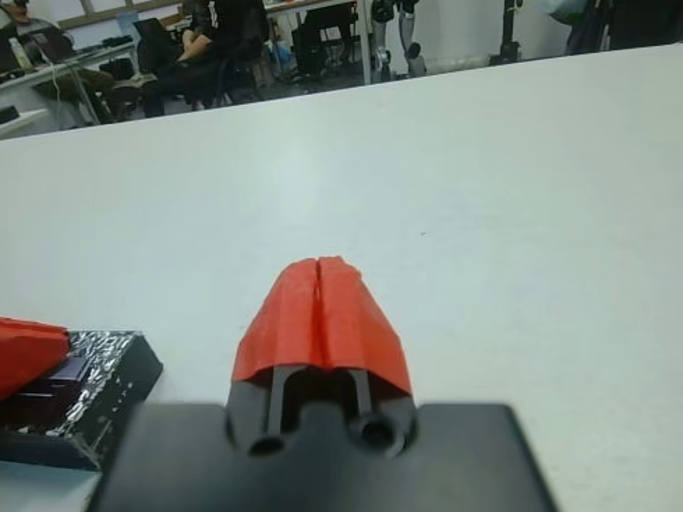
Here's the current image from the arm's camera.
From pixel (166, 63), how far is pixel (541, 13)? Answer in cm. 204.9 cm.
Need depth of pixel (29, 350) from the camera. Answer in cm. 15.6 cm.
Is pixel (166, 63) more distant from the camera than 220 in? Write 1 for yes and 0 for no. 0
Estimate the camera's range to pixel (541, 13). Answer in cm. 251.7 cm.
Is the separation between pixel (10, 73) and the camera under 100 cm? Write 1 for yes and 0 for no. 0
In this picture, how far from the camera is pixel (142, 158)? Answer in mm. 512 mm.
